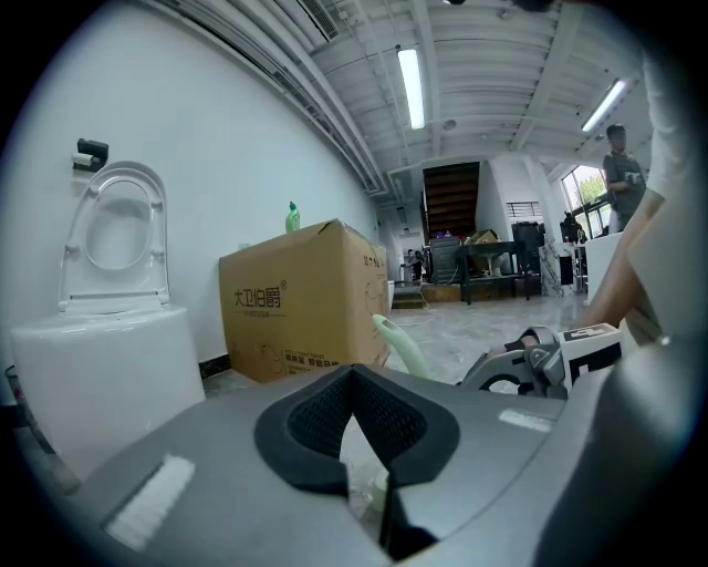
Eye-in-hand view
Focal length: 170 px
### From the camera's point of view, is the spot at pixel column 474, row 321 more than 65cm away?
Yes

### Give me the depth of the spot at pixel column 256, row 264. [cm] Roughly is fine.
62cm

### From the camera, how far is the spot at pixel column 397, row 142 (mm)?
2398mm

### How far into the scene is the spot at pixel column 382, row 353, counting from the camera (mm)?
742mm

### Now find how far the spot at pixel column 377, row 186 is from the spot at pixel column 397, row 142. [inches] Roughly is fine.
43in

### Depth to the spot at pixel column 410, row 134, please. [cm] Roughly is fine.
219cm

